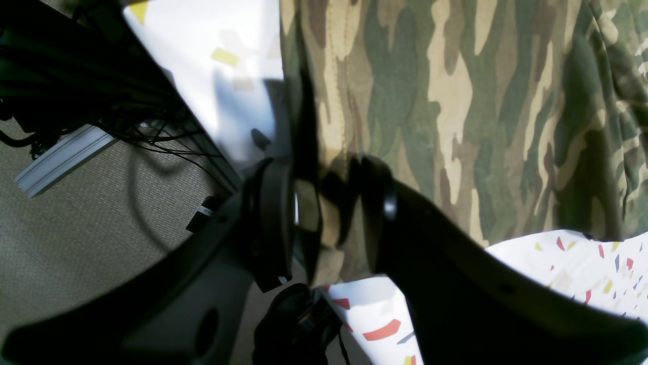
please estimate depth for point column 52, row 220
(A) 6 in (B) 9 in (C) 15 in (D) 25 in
D

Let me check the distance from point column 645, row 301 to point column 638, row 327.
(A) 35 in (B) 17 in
B

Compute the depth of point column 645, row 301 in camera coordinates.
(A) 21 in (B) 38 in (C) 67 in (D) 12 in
D

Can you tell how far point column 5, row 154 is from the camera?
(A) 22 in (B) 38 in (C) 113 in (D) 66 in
A

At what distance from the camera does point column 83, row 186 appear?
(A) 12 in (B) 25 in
B

